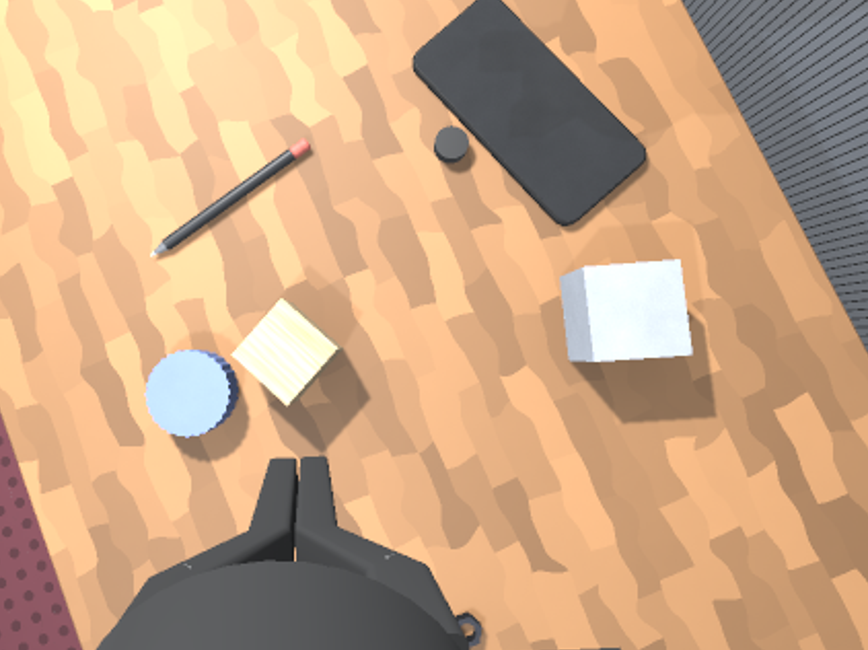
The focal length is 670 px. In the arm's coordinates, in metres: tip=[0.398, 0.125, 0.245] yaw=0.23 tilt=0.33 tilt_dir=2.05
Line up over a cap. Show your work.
Cap: pixel (192, 391)
Spot straight below the gripper: (355, 400)
Gap right in the image ~ -0.097 m
Gap up in the image ~ 0.010 m
Image right, in the arm's axes = (cos(yaw), sin(yaw)) = (cos(0.23), sin(0.23)) = (0.974, 0.228)
Image up, in the arm's axes = (-sin(yaw), cos(yaw)) = (-0.228, 0.974)
Move = gap right * image right + gap up * image up = -0.097 * (0.974, 0.228) + 0.010 * (-0.228, 0.974) = (-0.097, -0.012) m
Target = tip + move = (0.398, 0.125) + (-0.097, -0.012) = (0.301, 0.113) m
Distance to move = sqrt((-0.097)**2 + (-0.012)**2) = 0.098 m
Lined up already (within 0.02 m)? 0.098 >= 0.02, so no
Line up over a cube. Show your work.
Cube: pixel (286, 352)
Spot straight below the gripper: (355, 400)
Gap right in the image ~ -0.035 m
Gap up in the image ~ 0.032 m
Image right, in the arm's axes = (cos(yaw), sin(yaw)) = (cos(0.23), sin(0.23)) = (0.974, 0.228)
Image up, in the arm's axes = (-sin(yaw), cos(yaw)) = (-0.228, 0.974)
Move = gap right * image right + gap up * image up = -0.035 * (0.974, 0.228) + 0.032 * (-0.228, 0.974) = (-0.041, 0.023) m
Target = tip + move = (0.398, 0.125) + (-0.041, 0.023) = (0.357, 0.148) m
Distance to move = sqrt((-0.041)**2 + 0.023**2) = 0.047 m
Lined up already (within 0.02 m)? 0.047 >= 0.02, so no
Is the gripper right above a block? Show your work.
Block: pixel (626, 311)
Spot straight below the gripper: (355, 400)
Gap right in the image ~ 0.154 m
Gap up in the image ~ 0.046 m
Image right, in the arm's axes = (cos(yaw), sin(yaw)) = (cos(0.23), sin(0.23)) = (0.974, 0.228)
Image up, in the arm's axes = (-sin(yaw), cos(yaw)) = (-0.228, 0.974)
Move = gap right * image right + gap up * image up = 0.154 * (0.974, 0.228) + 0.046 * (-0.228, 0.974) = (0.140, 0.080) m
Target = tip + move = (0.398, 0.125) + (0.140, 0.080) = (0.538, 0.205) m
Distance to move = sqrt(0.140**2 + 0.080**2) = 0.161 m
Lined up (within 0.02 m)? 0.161 >= 0.02, so no
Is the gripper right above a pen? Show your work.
Pen: pixel (233, 196)
Spot straight below the gripper: (355, 400)
Gap right in the image ~ -0.073 m
Gap up in the image ~ 0.133 m
Image right, in the arm's axes = (cos(yaw), sin(yaw)) = (cos(0.23), sin(0.23)) = (0.974, 0.228)
Image up, in the arm's axes = (-sin(yaw), cos(yaw)) = (-0.228, 0.974)
Move = gap right * image right + gap up * image up = -0.073 * (0.974, 0.228) + 0.133 * (-0.228, 0.974) = (-0.101, 0.113) m
Target = tip + move = (0.398, 0.125) + (-0.101, 0.113) = (0.297, 0.238) m
Distance to move = sqrt((-0.101)**2 + 0.113**2) = 0.152 m
Lined up (within 0.02 m)? 0.152 >= 0.02, so no
